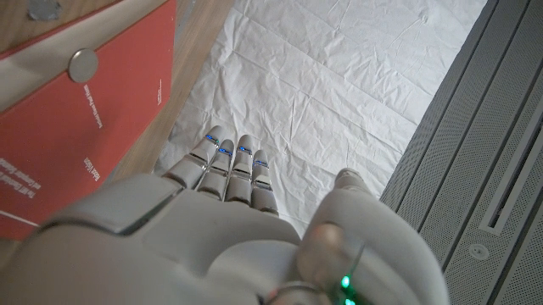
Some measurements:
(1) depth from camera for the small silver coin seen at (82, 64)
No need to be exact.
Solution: 13 centimetres
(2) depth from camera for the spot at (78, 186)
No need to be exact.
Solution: 20 centimetres
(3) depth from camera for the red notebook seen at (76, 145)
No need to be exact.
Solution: 17 centimetres
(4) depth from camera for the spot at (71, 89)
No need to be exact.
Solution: 14 centimetres
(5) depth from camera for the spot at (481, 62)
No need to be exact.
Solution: 135 centimetres
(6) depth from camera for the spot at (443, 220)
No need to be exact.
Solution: 115 centimetres
